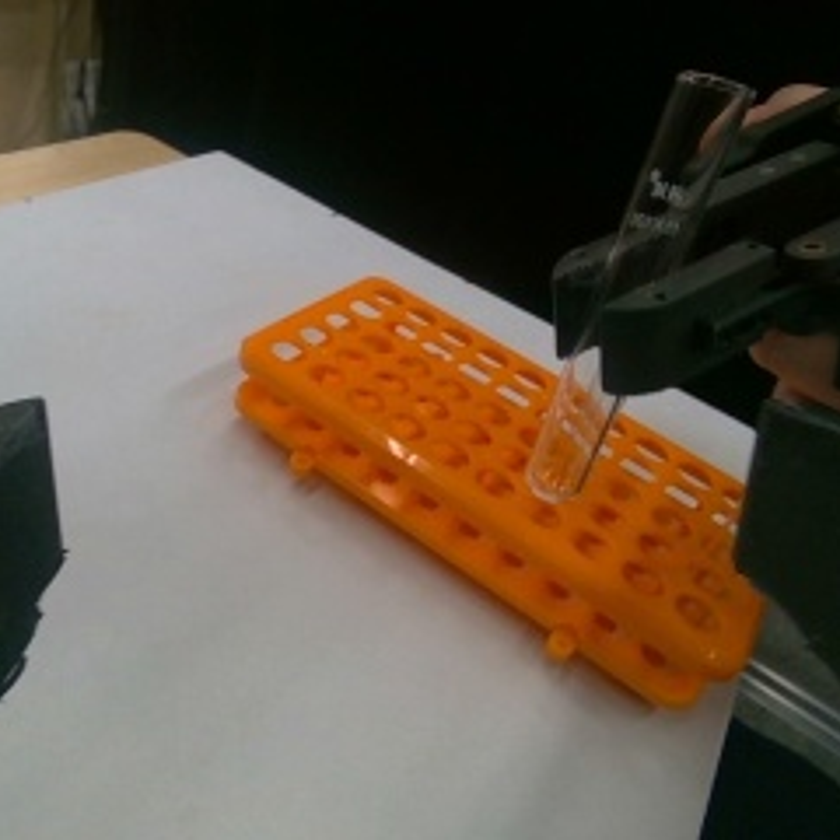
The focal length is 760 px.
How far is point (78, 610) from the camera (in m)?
0.283
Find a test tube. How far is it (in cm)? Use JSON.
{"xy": [708, 103], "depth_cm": 14.6}
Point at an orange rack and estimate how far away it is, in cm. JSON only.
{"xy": [397, 400], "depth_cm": 34.8}
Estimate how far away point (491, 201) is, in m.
1.151
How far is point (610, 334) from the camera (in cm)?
16.1
